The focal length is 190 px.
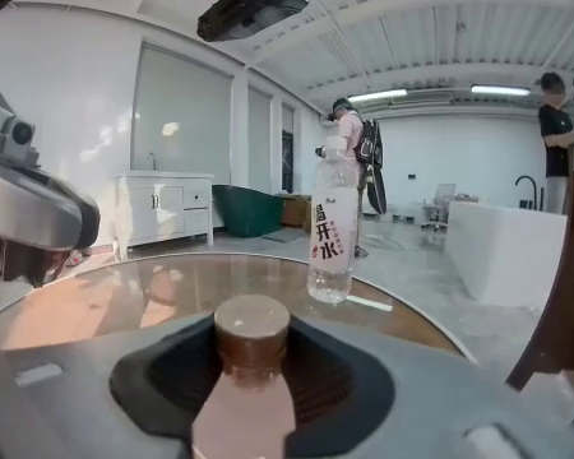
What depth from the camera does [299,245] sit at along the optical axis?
232.2cm

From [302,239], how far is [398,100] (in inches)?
164.01

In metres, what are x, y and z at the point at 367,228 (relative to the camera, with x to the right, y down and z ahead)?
(1.484, -0.004, 3.504)

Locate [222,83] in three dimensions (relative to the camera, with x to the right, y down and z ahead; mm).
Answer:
(-978, -2431, 2571)

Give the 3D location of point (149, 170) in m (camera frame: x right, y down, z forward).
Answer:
(-1.676, -0.738, 1.934)

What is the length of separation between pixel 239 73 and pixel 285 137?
71.46 inches

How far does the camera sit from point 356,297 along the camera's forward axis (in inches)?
11.93

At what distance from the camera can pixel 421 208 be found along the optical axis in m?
3.879

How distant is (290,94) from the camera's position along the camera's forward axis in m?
3.849

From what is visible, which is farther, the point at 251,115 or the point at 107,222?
the point at 251,115

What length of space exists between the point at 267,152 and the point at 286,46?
6.529 feet

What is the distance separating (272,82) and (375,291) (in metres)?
4.323

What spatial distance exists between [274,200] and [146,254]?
185.3 centimetres

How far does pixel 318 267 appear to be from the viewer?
0.269m

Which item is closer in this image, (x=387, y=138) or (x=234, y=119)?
(x=234, y=119)

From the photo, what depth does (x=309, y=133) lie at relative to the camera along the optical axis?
460.9 centimetres

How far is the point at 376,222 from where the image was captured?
4401 millimetres

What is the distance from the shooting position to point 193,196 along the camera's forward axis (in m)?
1.872

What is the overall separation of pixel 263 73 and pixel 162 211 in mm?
3064

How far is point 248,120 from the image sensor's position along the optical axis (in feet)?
10.574

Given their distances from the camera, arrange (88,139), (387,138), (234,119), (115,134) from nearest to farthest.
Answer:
1. (88,139)
2. (115,134)
3. (234,119)
4. (387,138)

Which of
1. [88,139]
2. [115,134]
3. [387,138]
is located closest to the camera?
[88,139]
